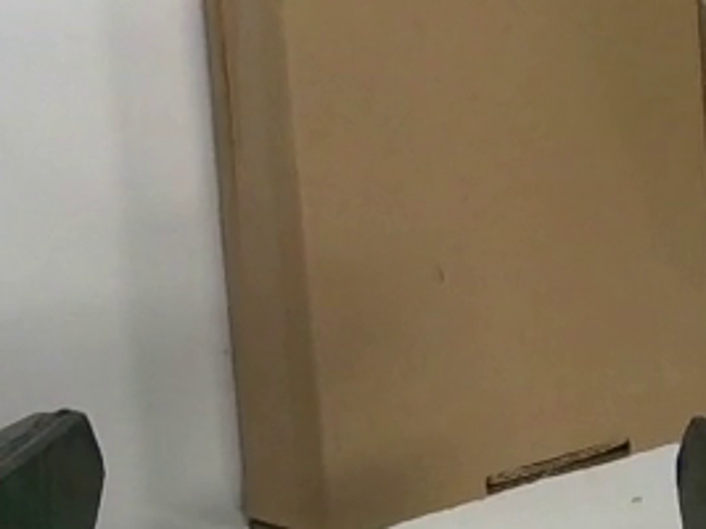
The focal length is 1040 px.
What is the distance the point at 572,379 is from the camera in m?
0.233

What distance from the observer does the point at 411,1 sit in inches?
8.44

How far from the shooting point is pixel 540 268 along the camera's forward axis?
0.231 meters

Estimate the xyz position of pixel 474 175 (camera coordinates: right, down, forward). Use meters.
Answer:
(0.026, -0.019, 0.221)

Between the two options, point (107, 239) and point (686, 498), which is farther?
point (107, 239)

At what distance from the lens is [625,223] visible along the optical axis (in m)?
0.249

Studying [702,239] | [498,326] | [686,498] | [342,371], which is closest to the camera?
[686,498]

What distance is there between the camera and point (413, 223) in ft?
0.691

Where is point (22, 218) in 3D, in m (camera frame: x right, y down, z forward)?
(-0.060, -0.008, 0.193)

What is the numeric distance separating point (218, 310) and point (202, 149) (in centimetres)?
3.3

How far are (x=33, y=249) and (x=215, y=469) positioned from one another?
5.8 cm

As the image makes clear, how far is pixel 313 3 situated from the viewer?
0.201 m

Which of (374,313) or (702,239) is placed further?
(702,239)

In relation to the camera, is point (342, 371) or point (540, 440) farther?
point (540, 440)

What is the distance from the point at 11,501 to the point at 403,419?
0.098 m

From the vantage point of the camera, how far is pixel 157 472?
0.206m

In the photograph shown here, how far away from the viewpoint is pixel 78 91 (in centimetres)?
20.1

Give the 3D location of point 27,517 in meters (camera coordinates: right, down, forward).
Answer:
(-0.039, 0.031, 0.126)

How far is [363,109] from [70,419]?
0.092 meters

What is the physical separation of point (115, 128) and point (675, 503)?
0.663 feet

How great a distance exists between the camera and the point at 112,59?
205mm

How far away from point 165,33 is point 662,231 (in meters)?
0.129

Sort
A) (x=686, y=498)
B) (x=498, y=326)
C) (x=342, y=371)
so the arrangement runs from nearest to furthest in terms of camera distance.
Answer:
(x=686, y=498)
(x=342, y=371)
(x=498, y=326)
